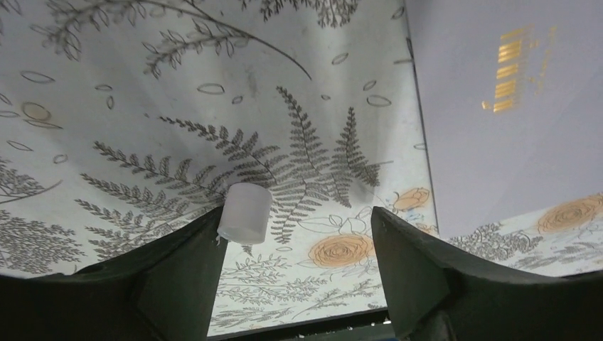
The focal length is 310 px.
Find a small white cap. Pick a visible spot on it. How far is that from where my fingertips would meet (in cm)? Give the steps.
Where the fingertips would meet: pixel (298, 212), depth ≈ 14.9 cm
Small white cap: pixel (245, 213), depth ≈ 12.9 cm
Forward = object depth − fingertip depth = 12.9 − 14.9 = -2.0 cm
Right of the fingertips ≈ -2.2 cm
Down from the fingertips ≈ -0.2 cm
Total distance = √(forward² + right² + down²) = √((-2.0)² + (-2.2)² + (-0.2)²) = 3.0 cm
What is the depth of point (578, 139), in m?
0.138
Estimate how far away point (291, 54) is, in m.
0.097
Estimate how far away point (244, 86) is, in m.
0.103
